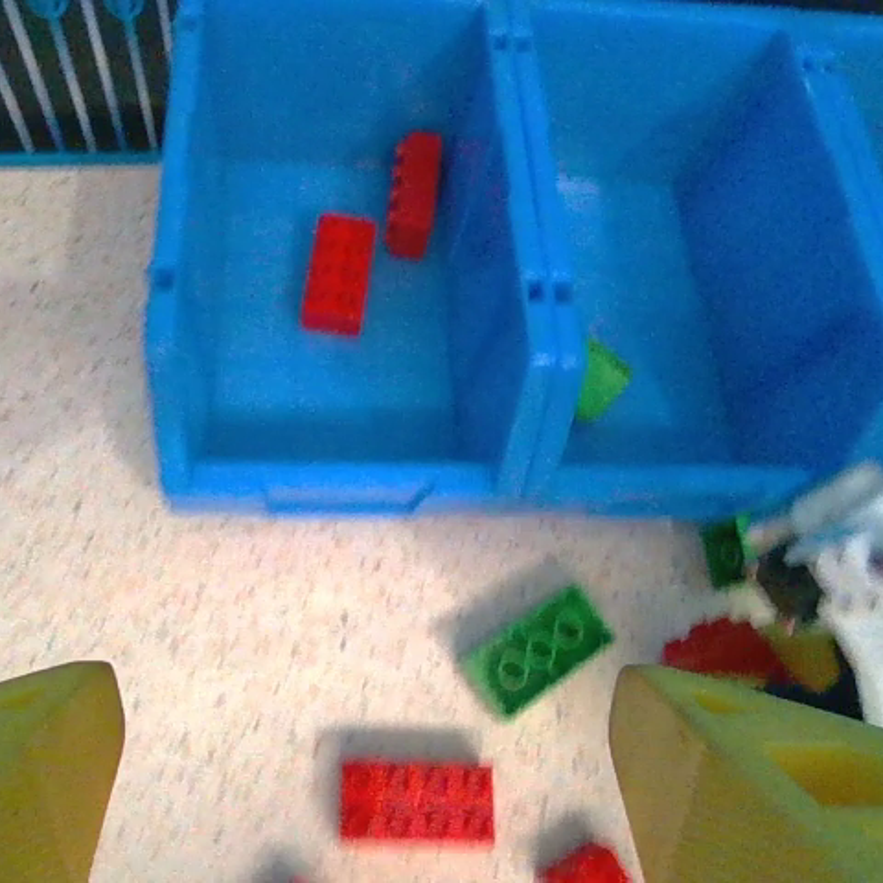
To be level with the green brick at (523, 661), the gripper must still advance 172 mm.
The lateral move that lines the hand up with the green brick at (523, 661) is 71 mm to the right.
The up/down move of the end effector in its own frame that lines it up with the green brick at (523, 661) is 158 mm down.
